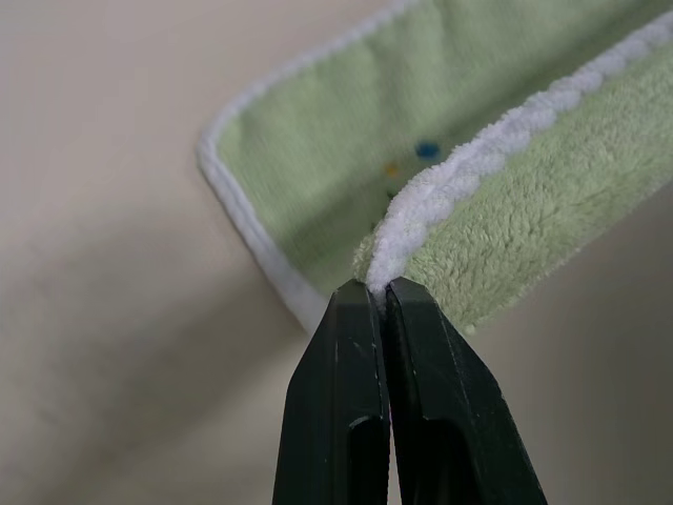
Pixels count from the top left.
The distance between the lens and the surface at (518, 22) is eight inches.
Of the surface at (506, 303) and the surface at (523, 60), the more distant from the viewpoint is the surface at (523, 60).
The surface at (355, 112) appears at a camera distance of eight inches.
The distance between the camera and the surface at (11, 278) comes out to seven inches.
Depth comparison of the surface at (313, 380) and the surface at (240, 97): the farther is the surface at (240, 97).
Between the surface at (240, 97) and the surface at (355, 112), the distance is two inches.
